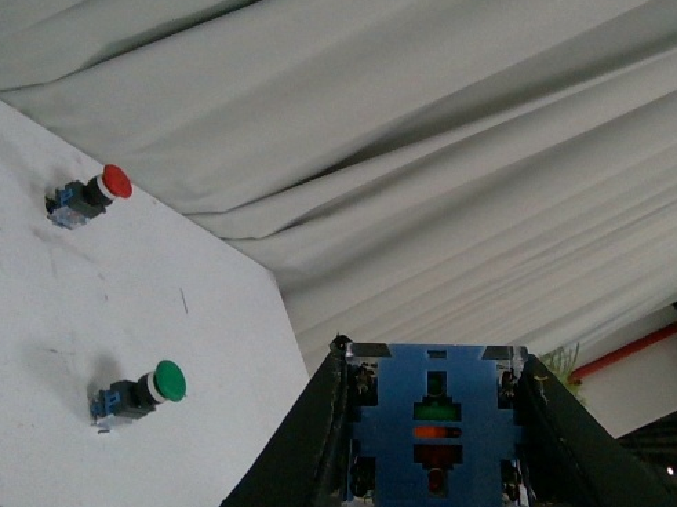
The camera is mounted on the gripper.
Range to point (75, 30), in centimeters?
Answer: 50.1 centimeters
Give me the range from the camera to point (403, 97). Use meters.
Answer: 0.712 meters
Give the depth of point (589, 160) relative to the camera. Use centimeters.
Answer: 97.2 centimeters
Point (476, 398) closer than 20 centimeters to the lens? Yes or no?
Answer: Yes
